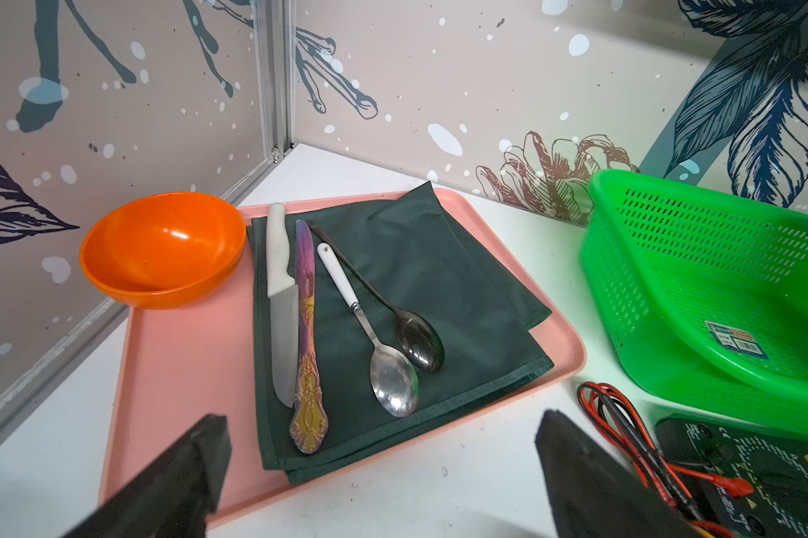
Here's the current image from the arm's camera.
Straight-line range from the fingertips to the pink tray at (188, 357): 22 cm.
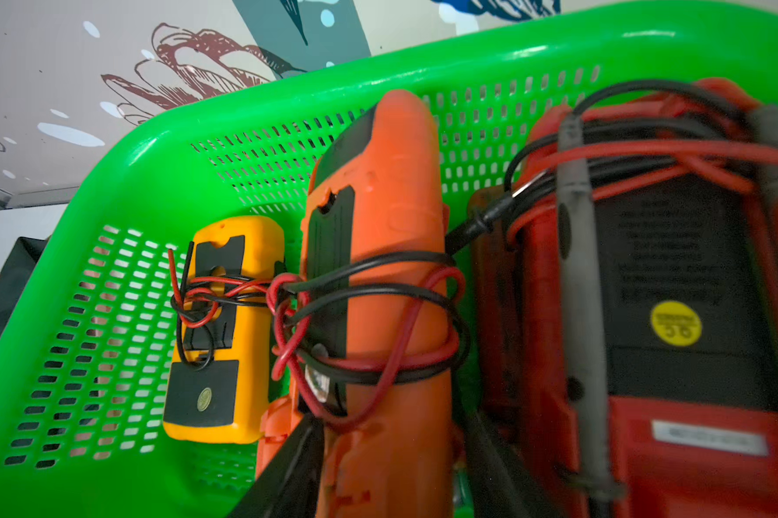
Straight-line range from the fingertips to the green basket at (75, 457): 20 cm.
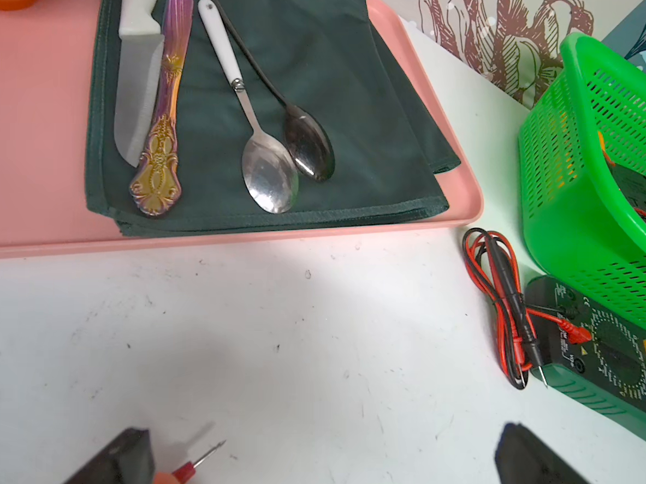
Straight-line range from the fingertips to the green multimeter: 28 cm.
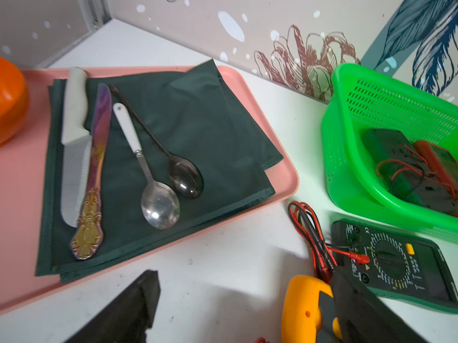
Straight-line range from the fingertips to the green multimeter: 26 cm.
